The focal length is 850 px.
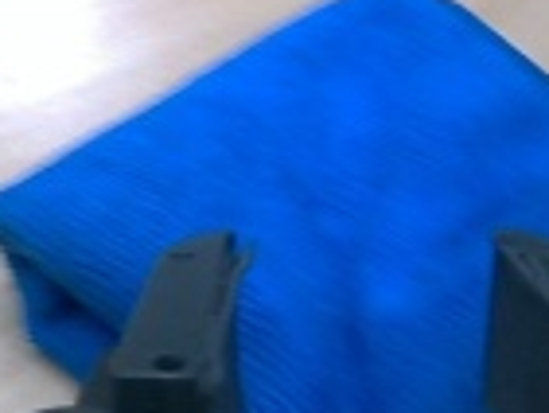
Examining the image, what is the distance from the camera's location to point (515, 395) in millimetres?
90

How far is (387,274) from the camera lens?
18.2 centimetres

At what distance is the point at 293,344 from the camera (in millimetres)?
159

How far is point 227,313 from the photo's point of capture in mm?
85

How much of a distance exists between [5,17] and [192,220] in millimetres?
116

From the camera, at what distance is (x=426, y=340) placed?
168mm

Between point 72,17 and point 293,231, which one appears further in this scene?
point 72,17

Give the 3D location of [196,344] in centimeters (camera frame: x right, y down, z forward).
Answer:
(-0.7, 1.3, 7.8)

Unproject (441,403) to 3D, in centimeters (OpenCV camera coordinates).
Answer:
(3.1, 3.7, 15.6)

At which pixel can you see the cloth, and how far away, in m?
(387, 235), 0.191 m

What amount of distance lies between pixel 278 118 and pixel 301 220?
31mm

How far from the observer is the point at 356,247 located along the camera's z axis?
0.612ft

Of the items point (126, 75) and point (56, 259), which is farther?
point (126, 75)

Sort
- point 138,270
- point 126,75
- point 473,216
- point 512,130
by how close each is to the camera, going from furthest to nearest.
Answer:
point 126,75 → point 512,130 → point 473,216 → point 138,270

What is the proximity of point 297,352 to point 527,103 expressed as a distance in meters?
0.110

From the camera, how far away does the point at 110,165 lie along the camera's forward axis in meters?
0.177

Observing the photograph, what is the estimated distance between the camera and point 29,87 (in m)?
0.233
